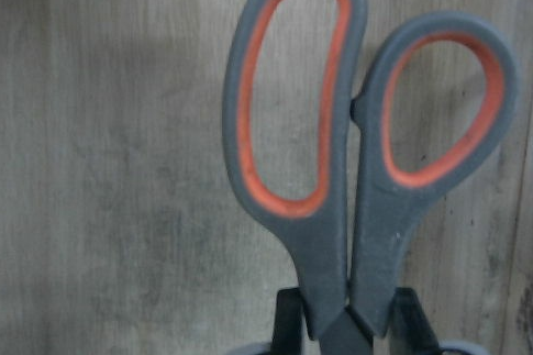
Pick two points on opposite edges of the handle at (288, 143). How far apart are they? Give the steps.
Actual span ≈ 3.4 cm
Edge pixels: (223, 139), (345, 148)
Span in the image = √((345 − 223)² + (148 − 139)²) = 122 px
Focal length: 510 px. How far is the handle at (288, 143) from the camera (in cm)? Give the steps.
Depth = focal length × actual span ÷ span in the image = 510 × 3.4 ÷ 122 = 14.2 cm
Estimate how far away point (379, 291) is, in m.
0.14
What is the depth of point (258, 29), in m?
0.14
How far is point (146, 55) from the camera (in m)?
0.18
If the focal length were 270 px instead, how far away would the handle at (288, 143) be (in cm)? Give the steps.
Depth = focal length × actual span ÷ span in the image = 270 × 3.4 ÷ 122 = 7.5 cm
